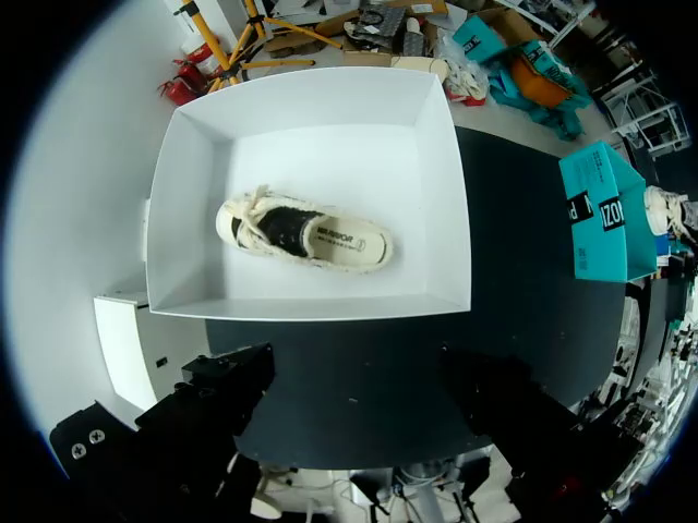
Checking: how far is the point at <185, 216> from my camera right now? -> 281 mm.
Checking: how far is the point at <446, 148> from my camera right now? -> 227 mm.
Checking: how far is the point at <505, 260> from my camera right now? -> 348 mm.
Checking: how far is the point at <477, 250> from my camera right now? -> 348 mm.
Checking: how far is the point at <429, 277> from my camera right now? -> 333 mm.
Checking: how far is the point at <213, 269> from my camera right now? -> 342 mm.
